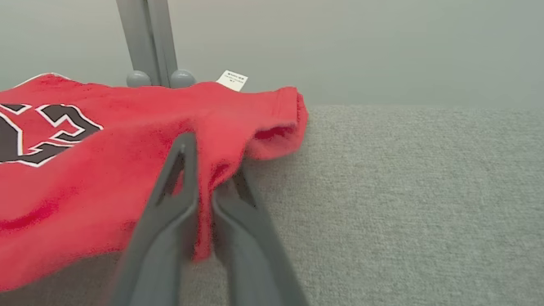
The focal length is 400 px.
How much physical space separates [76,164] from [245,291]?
124mm

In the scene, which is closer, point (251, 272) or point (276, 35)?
point (251, 272)

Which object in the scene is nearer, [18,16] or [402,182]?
[402,182]

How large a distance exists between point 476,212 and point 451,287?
0.188ft

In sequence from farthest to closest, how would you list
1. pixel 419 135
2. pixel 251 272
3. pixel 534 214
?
pixel 419 135
pixel 534 214
pixel 251 272

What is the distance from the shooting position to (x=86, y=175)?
0.157 m

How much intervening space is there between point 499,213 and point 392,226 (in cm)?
6.2

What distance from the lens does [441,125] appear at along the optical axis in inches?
12.75

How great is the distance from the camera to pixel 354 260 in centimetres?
22.2

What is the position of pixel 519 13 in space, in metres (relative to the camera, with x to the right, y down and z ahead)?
(0.317, -0.181, 0.569)

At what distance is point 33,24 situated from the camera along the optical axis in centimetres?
56.3

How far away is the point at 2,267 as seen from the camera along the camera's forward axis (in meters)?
0.136

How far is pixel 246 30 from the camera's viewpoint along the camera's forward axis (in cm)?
58.4

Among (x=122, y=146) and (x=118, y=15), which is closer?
(x=122, y=146)

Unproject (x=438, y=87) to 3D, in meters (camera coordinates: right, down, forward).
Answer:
(0.240, -0.098, 0.643)

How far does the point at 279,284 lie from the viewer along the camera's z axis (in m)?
0.067

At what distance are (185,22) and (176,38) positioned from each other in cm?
3.2

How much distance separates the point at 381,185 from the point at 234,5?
388 millimetres

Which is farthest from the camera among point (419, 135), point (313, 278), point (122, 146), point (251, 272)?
point (419, 135)

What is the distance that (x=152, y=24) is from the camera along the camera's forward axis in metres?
0.574

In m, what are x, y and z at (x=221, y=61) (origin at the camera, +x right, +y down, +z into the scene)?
(-0.077, -0.141, 0.617)

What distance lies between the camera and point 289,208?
24.6 centimetres
